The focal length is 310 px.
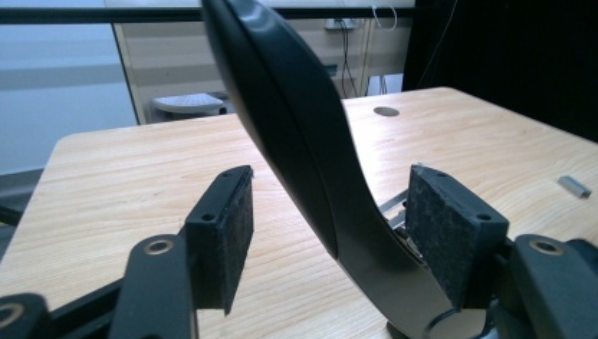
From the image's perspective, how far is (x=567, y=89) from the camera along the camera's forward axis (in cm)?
118.1

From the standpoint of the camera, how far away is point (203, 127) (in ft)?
1.70

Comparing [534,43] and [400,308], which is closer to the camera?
[400,308]

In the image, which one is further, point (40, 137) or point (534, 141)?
point (40, 137)

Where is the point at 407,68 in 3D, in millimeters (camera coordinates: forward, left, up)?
(1548, -538, 503)

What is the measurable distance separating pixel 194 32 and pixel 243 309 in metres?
1.36

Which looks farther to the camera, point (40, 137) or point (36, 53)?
point (40, 137)

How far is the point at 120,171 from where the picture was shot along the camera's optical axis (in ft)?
1.31

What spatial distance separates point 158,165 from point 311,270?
0.26m

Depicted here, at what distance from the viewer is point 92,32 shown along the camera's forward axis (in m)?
1.14

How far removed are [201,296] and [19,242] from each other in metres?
0.33

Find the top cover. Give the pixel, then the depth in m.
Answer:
(286, 119), 0.067 m

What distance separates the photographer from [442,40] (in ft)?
4.49

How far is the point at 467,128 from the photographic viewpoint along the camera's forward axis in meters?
0.55

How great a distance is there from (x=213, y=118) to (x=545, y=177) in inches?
20.12

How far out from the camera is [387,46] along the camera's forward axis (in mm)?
1709

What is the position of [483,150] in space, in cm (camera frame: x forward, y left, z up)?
(48.5, -28.8, 3.0)

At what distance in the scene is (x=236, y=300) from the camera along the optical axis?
0.25m
